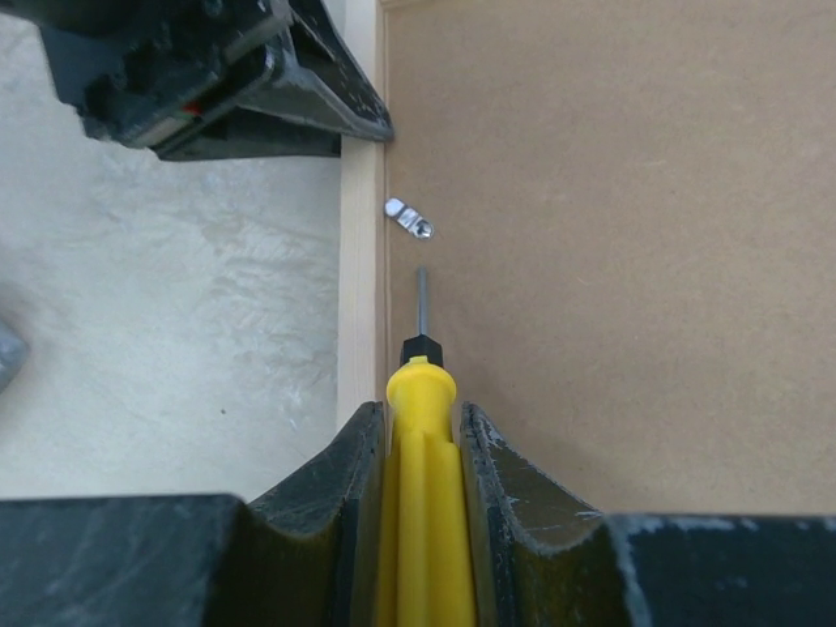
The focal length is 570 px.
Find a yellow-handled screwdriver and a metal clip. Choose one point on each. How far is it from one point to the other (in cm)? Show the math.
Yellow-handled screwdriver: pixel (429, 524), depth ≈ 10.8 cm
Metal clip: pixel (408, 220), depth ≈ 21.9 cm
Gap in the image plane ≈ 7.8 cm
Depth gap = 21.9 - 10.8 = 11.1 cm
Straight-line distance = √(gap in the image plane² + depth gap²) = √(7.8² + 11.1²) = 13.6 cm
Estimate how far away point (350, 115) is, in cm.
19.3
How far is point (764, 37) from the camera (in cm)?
20.7
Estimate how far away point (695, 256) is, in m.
0.193
